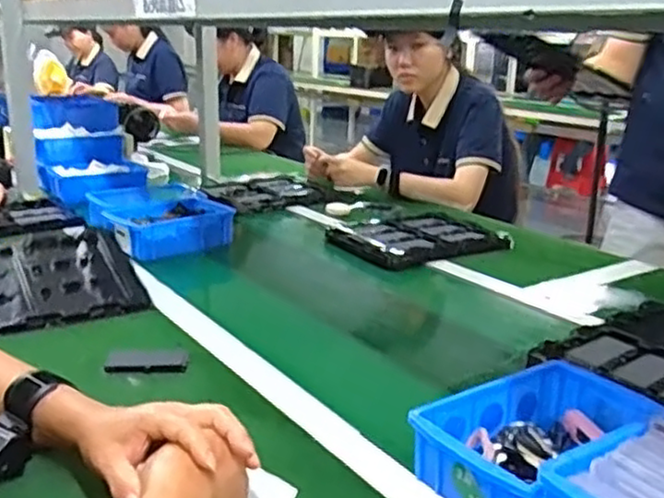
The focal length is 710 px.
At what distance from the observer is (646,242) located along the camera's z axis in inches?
60.66

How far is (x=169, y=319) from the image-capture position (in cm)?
92.6

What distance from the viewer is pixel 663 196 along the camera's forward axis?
4.956ft

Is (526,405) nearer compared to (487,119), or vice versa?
(526,405)

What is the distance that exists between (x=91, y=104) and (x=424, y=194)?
0.940 metres

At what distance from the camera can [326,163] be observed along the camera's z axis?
64.32 inches

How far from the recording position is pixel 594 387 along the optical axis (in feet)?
2.142

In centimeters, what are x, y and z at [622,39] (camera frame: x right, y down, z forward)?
(61.2, -44.3, 148.5)

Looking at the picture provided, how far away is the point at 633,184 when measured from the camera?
4.982 ft

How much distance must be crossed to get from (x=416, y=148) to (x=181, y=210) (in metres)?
0.729

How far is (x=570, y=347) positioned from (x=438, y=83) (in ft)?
3.391

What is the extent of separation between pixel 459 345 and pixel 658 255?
1.937 feet

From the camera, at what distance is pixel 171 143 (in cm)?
242.7

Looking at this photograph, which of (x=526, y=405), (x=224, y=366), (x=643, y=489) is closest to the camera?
(x=643, y=489)

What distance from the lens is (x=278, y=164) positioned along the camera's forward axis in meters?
2.315

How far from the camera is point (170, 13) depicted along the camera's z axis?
90.0 centimetres

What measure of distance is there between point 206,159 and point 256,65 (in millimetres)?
770

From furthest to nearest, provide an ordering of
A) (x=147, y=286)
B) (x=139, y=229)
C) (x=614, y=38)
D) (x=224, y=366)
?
1. (x=614, y=38)
2. (x=139, y=229)
3. (x=147, y=286)
4. (x=224, y=366)

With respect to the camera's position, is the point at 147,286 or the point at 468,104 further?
the point at 468,104

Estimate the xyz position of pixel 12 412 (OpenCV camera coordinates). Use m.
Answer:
(-0.273, 0.140, 0.609)

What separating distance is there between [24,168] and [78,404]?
1172 millimetres

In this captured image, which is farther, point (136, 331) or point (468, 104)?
point (468, 104)

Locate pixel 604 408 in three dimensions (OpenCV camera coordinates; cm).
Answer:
(25.1, 14.6, 64.7)
